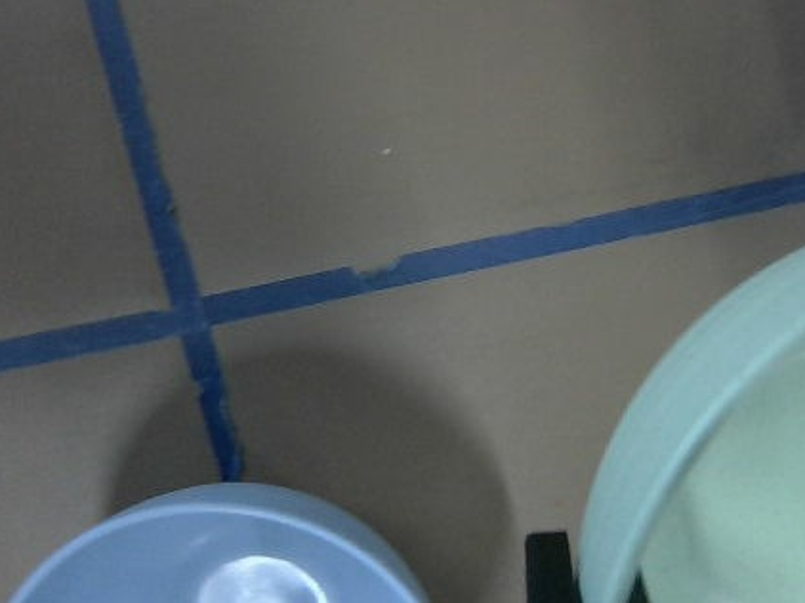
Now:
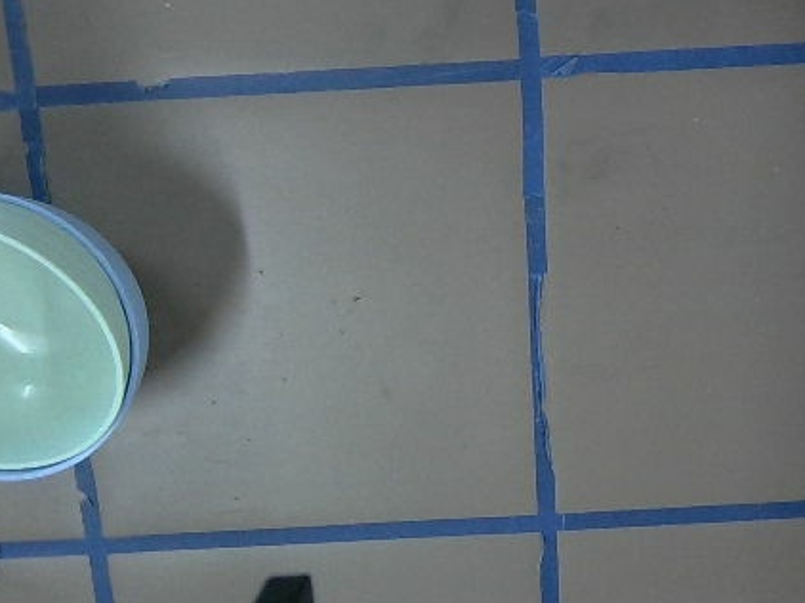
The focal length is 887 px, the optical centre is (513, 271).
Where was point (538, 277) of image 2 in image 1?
out of view
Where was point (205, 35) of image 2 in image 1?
[447, 186]
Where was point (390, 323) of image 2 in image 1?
hidden
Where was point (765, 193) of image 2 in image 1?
out of view
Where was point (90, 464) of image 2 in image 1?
out of view
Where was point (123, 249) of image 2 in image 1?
[353, 507]
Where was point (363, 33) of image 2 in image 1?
[675, 149]
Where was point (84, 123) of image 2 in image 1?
[280, 339]
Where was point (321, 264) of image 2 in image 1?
hidden
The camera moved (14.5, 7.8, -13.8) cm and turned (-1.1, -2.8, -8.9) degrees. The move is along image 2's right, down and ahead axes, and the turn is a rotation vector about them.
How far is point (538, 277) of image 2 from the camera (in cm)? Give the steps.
Same point in image 1: out of view, so can't triangulate
Estimated depth: about 45.0 cm
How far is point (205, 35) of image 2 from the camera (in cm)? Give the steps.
Same point in image 1: (447, 186)
Lens distortion: small
Without the rotation = (447, 186) rotated by (1.1, 2.8, 8.9) degrees = (505, 163)
Shift in x = 505 - 205 = 300 px
Pixels from centre = 505 - 513 = -8 px
Depth = (focal length * move right - pixels from centre * move ahead) / shift = (887 * 14.5 - (-8) * (-13.8)) / 300 = (12861.5 - 110.4) / 300 = 12751.1 / 300 = 42.5 cm
